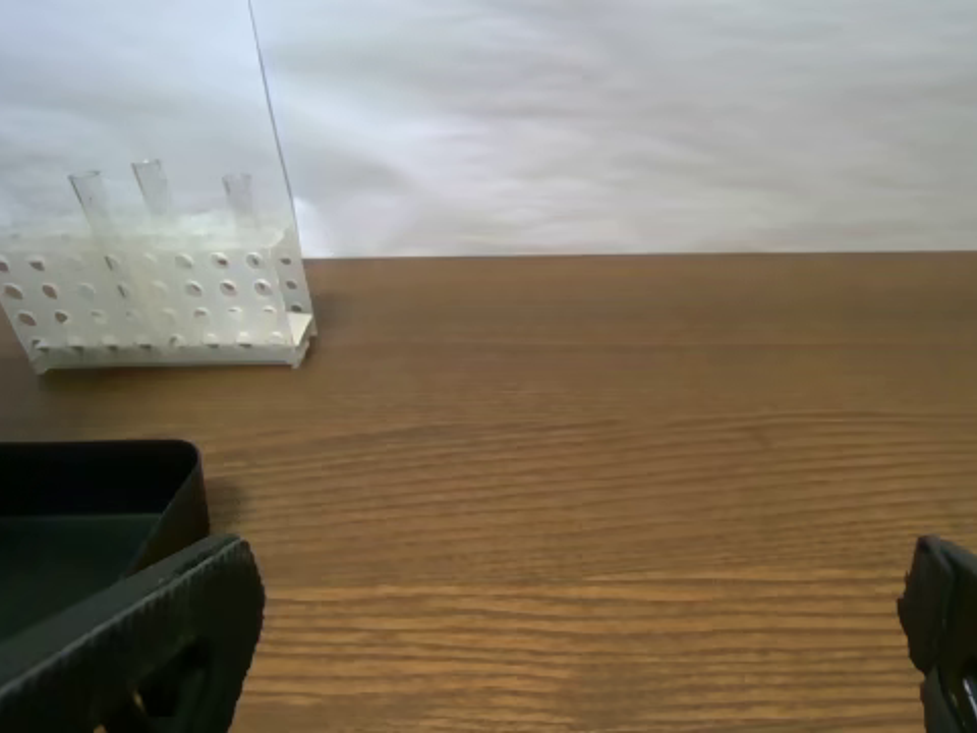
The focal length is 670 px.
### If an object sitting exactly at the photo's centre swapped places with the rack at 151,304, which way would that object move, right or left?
left

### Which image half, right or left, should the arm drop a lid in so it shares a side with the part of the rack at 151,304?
left

